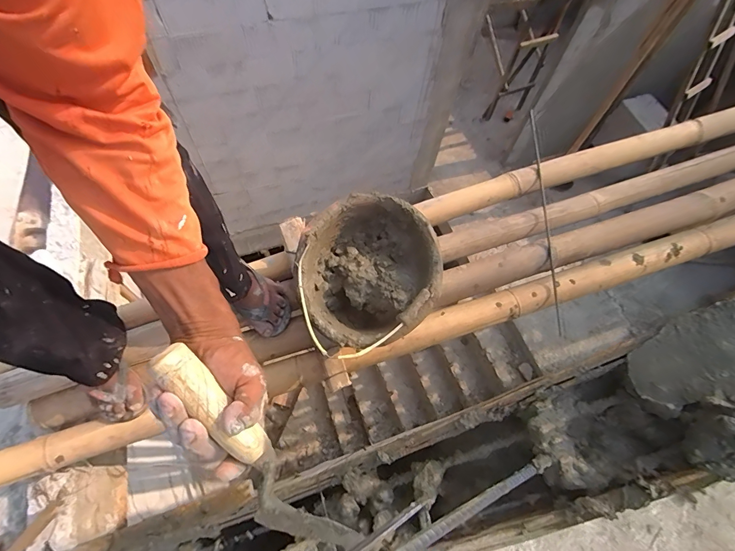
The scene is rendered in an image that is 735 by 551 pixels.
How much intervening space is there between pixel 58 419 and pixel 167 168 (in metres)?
0.811

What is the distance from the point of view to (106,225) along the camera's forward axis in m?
0.301

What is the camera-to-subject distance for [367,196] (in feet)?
2.437

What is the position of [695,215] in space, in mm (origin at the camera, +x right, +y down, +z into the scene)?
(914, -168, 1037)

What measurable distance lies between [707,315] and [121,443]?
3.316 feet

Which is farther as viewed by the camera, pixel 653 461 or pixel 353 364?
pixel 353 364

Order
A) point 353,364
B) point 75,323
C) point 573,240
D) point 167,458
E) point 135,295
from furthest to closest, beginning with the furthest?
1. point 167,458
2. point 135,295
3. point 573,240
4. point 353,364
5. point 75,323

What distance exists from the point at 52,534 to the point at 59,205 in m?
0.876

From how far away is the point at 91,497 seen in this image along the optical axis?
0.847 metres

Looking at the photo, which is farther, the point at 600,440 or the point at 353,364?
the point at 353,364

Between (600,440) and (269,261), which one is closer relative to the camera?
(600,440)

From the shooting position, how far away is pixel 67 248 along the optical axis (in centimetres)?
109.4

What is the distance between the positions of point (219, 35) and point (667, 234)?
2.419 meters

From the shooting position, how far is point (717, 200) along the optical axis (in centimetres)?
103.9

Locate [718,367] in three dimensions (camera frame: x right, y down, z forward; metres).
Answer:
(0.330, 0.087, 0.350)

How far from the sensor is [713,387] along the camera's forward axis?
0.349 metres

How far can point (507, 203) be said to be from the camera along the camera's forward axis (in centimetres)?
100.8

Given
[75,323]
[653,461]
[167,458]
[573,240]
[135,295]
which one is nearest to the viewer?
[653,461]

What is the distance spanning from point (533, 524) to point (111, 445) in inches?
32.60

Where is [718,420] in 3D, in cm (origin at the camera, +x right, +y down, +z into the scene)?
(31.7, 13.1, 33.6)

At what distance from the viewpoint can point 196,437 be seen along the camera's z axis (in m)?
0.294

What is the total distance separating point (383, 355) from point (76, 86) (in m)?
0.746

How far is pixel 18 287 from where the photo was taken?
53.0cm
